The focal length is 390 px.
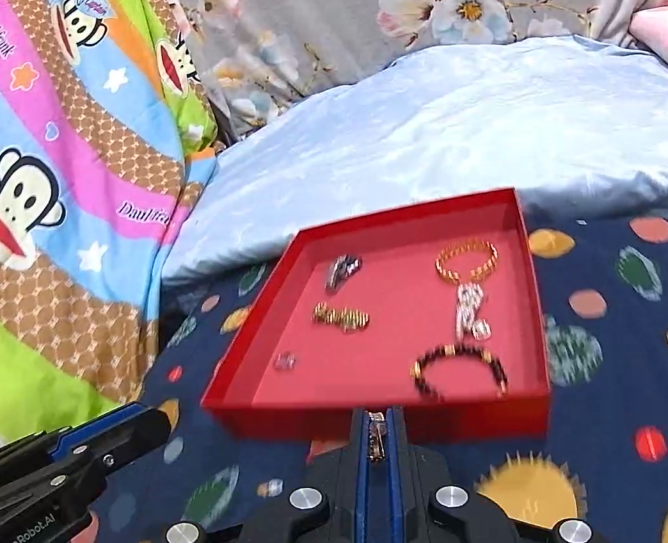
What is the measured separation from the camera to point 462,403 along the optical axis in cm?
19.3

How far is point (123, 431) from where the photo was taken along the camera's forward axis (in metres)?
0.15

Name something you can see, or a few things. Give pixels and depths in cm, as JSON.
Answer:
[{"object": "red tray", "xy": [274, 418], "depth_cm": 25.6}]

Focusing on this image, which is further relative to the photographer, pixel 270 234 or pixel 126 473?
pixel 270 234

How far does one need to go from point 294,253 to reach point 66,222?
1.485 ft

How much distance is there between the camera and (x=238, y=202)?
2.131 ft

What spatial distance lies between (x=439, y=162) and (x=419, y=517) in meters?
0.47

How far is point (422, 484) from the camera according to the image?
7.7 centimetres

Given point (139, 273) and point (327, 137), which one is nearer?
point (139, 273)

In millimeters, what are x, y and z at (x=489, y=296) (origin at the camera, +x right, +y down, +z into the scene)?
(130, 19, 314)

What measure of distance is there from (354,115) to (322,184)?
1.291 feet

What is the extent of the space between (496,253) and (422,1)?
91.3cm

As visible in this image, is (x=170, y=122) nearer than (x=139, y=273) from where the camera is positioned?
No

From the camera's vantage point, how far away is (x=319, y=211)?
49.6 cm

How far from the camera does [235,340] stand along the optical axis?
324mm

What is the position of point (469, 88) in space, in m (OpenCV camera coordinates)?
(0.277, -0.406, 0.759)

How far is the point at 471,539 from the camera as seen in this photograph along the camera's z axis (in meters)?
0.06

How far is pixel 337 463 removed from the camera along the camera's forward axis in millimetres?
88
